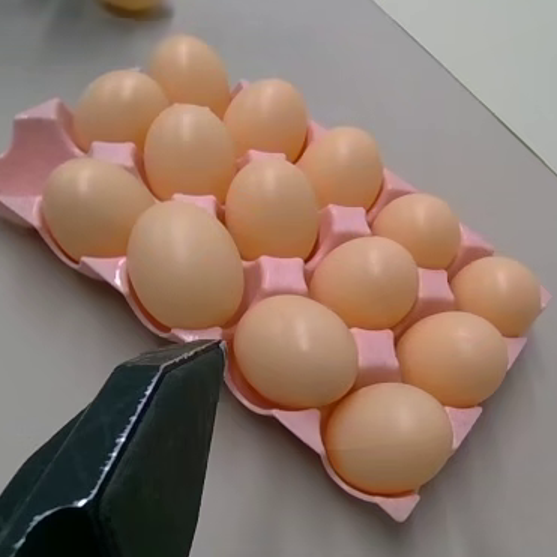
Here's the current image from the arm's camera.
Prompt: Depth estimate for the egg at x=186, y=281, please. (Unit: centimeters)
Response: 20.2 cm

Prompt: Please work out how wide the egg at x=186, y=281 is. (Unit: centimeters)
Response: 3.8 cm

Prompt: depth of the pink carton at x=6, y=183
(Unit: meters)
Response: 0.240 m

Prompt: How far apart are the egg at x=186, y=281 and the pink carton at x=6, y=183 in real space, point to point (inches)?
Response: 4.1 in

